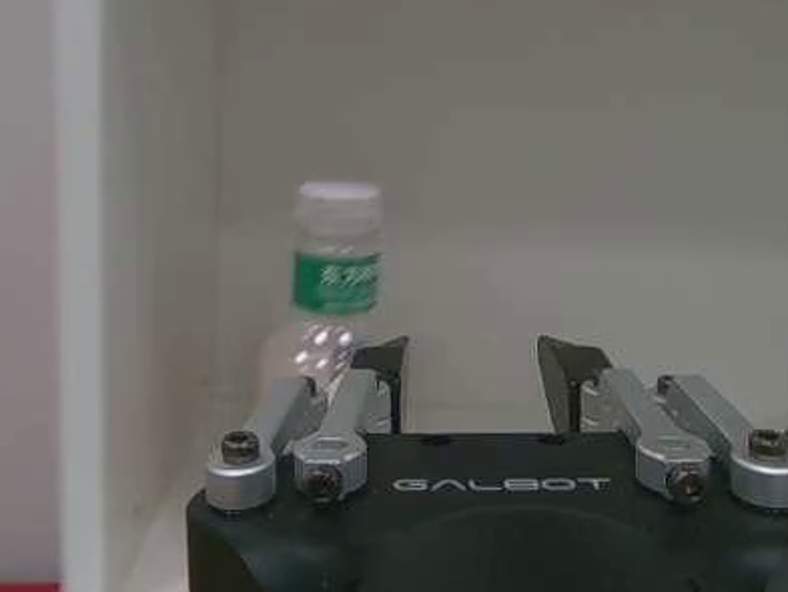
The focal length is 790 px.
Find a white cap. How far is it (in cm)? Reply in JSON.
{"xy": [327, 207], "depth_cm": 34.6}
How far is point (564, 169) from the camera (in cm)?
55.9
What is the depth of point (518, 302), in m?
0.57
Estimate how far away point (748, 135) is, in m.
0.56
